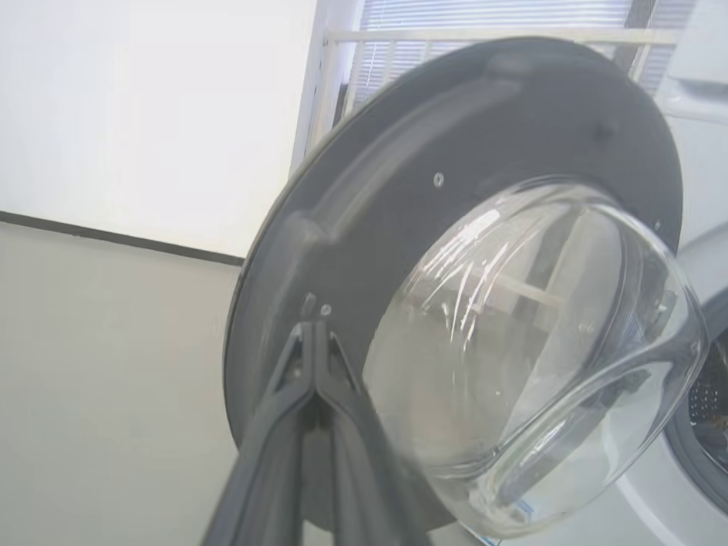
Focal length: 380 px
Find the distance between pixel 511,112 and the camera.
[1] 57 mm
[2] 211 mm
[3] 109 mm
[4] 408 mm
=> [2]
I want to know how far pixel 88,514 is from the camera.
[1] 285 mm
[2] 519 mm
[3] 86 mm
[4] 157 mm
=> [2]
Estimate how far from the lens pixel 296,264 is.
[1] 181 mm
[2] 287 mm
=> [1]
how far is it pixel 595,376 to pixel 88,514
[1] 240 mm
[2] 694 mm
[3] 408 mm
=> [2]
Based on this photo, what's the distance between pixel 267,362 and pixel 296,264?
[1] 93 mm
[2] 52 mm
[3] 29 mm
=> [2]
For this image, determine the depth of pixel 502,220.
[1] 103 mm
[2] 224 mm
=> [2]
